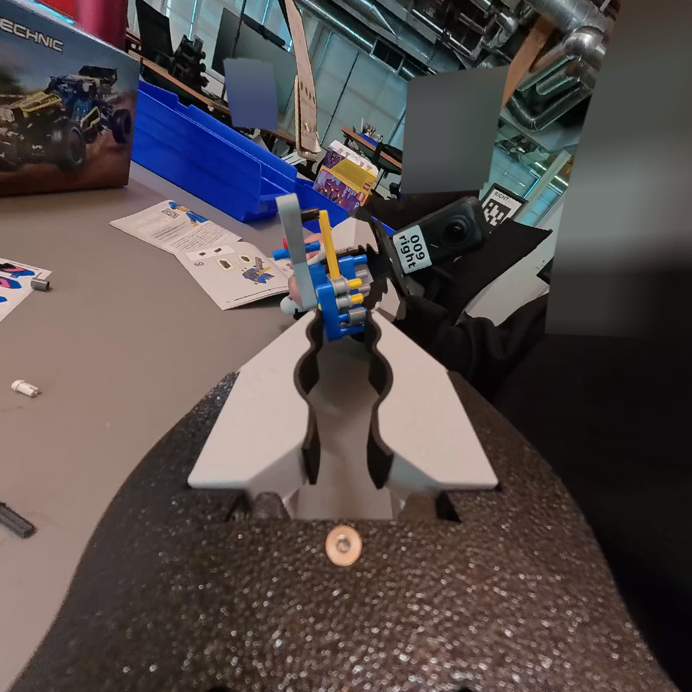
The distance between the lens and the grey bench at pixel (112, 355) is 196 millimetres.
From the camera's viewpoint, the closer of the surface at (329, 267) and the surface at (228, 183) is the surface at (329, 267).
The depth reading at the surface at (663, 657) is 153 millimetres.
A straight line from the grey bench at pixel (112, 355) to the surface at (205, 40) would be 7290 millimetres long.
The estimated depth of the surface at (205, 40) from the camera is 4875 millimetres.
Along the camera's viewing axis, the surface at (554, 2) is 2355 millimetres out.
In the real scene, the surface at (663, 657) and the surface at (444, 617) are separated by 227 millimetres, point to point.
